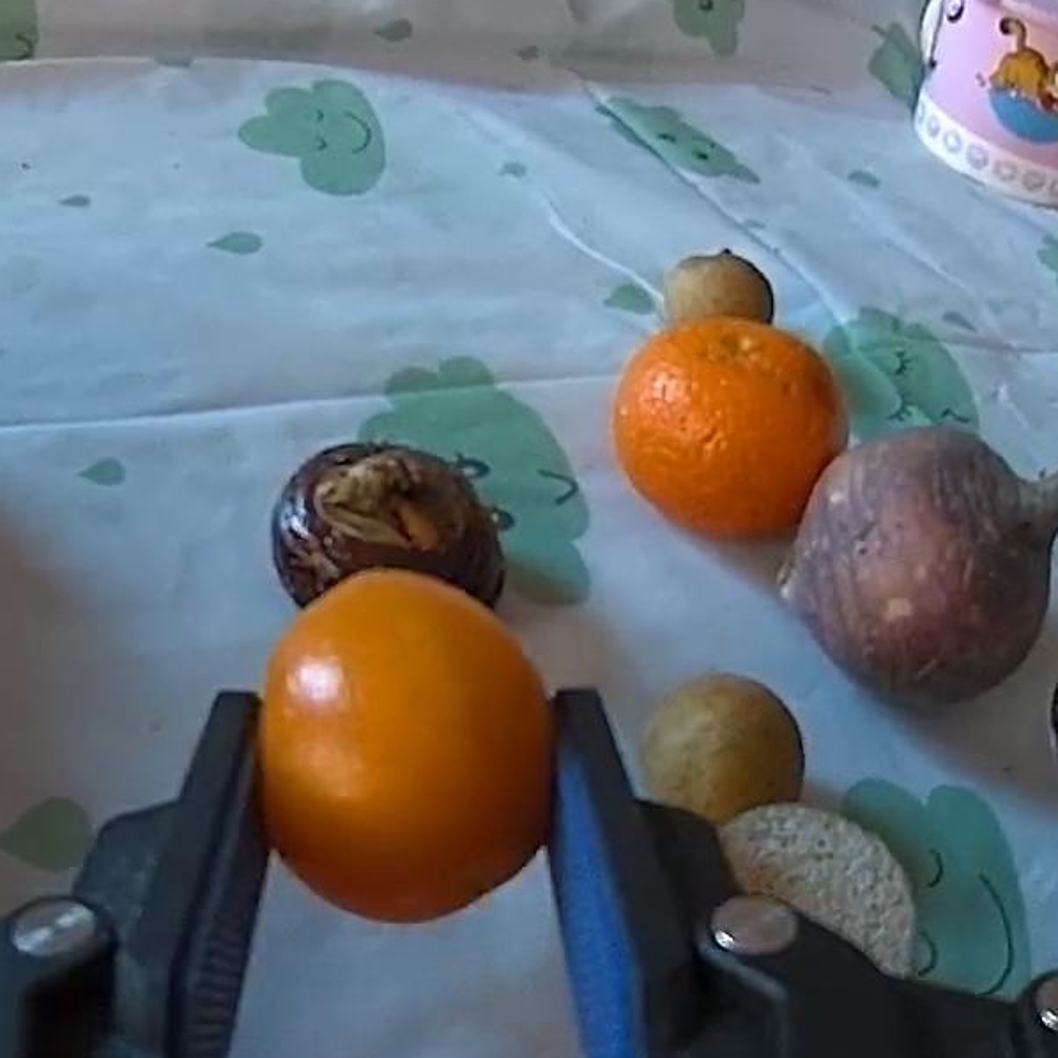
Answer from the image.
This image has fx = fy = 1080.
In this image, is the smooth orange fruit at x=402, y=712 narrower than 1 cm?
nope
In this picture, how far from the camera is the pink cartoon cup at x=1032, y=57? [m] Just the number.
0.35
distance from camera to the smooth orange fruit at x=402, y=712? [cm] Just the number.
10
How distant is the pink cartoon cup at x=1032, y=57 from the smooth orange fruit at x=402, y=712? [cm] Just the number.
39
